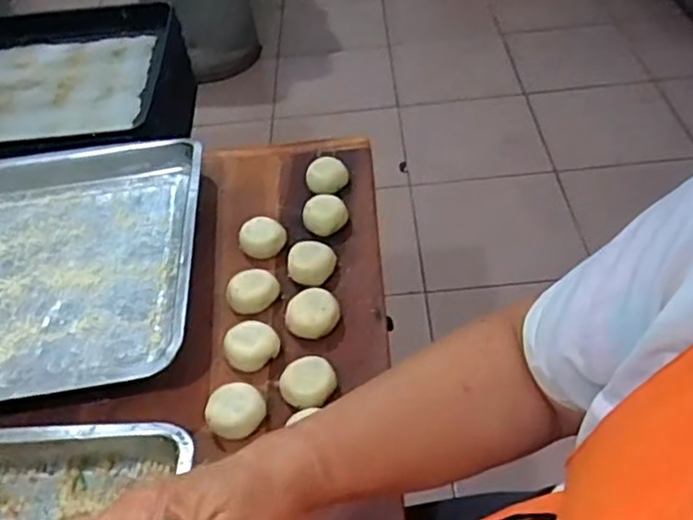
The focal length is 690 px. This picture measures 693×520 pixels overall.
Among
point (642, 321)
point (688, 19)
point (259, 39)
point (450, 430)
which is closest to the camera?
point (642, 321)

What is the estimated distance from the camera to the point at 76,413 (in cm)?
66.7

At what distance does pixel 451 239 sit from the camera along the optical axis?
5.457ft

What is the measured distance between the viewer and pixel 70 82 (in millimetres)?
1220

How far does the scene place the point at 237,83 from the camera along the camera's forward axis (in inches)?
94.36

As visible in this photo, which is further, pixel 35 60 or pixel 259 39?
pixel 259 39

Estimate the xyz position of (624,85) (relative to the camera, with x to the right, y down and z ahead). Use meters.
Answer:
(0.770, -0.484, 1.888)

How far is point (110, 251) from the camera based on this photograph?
0.84 m

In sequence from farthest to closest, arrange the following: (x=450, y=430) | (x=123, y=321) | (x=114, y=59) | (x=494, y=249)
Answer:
1. (x=494, y=249)
2. (x=114, y=59)
3. (x=123, y=321)
4. (x=450, y=430)

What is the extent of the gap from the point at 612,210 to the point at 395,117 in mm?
748

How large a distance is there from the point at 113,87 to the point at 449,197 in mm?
898

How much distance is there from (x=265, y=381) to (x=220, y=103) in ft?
5.93

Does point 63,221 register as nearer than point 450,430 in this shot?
No

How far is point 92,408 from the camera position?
0.67 meters

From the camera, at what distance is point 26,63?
1280mm

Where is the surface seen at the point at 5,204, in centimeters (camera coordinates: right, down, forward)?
(-44.8, -7.3, 92.0)

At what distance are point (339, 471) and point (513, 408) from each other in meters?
0.13

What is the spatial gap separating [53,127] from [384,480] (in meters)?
0.90

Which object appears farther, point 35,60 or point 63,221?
point 35,60

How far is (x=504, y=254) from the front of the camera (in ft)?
5.34

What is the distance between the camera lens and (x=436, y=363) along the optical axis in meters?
0.42

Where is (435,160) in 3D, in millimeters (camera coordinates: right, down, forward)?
(245, -272, 1887)
